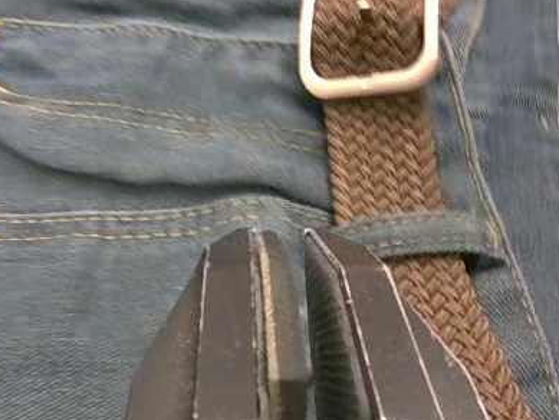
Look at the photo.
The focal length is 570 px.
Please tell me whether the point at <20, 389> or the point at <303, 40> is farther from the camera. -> the point at <303, 40>
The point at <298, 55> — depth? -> 20 cm
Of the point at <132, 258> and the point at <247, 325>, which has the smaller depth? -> the point at <247, 325>
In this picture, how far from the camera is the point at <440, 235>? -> 16 cm
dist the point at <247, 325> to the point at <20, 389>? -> 9 cm
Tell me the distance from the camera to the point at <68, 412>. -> 13 cm
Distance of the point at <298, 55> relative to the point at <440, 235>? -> 8 cm
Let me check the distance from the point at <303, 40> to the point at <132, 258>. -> 9 cm
